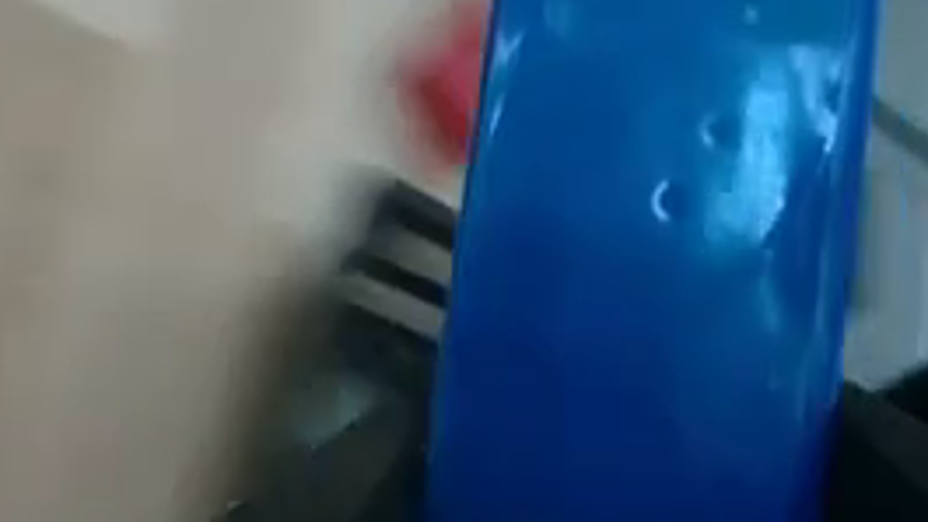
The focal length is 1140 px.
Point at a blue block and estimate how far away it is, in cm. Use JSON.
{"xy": [667, 162], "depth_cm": 10.2}
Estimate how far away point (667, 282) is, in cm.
10.0
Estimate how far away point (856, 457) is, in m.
0.091
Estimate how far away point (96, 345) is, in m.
0.253
